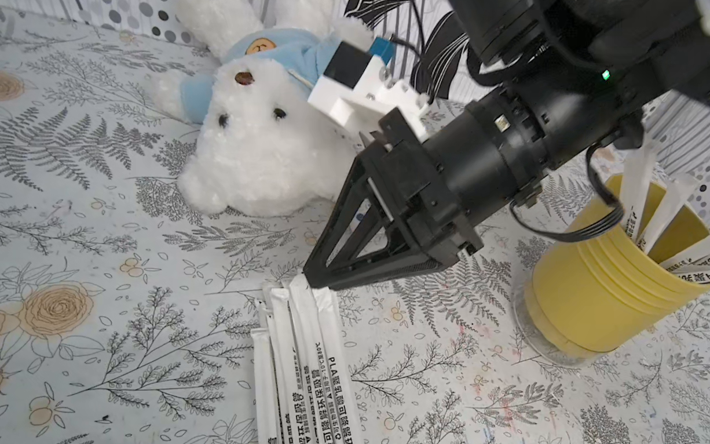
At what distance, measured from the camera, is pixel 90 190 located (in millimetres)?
377

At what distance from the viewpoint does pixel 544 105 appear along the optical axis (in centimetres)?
19.6

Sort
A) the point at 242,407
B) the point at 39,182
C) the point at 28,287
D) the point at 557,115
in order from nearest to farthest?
the point at 557,115, the point at 242,407, the point at 28,287, the point at 39,182

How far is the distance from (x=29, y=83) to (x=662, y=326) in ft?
2.39

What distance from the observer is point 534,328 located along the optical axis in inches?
14.78

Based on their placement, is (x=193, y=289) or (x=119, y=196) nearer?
(x=193, y=289)

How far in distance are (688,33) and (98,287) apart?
384 mm

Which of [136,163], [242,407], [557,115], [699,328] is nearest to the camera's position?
[557,115]

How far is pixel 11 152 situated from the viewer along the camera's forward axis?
1.261ft

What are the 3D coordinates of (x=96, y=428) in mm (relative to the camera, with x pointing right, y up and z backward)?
(-160, -123, -264)

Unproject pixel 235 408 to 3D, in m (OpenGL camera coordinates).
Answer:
(-0.082, -0.126, -0.284)

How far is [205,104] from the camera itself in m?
0.42

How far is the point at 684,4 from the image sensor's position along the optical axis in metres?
0.14

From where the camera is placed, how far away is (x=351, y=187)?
23.5 cm

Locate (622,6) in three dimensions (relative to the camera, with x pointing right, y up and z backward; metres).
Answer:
(0.123, 0.092, -0.172)

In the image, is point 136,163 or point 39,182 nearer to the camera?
point 39,182

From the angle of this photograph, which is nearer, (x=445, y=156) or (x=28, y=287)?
(x=445, y=156)

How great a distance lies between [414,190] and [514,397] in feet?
0.80

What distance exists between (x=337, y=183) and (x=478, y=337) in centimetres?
19.3

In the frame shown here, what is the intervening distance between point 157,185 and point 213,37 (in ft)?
0.60

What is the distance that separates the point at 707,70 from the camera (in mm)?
148

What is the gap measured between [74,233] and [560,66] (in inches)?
14.44

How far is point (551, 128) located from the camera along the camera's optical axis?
0.20 m
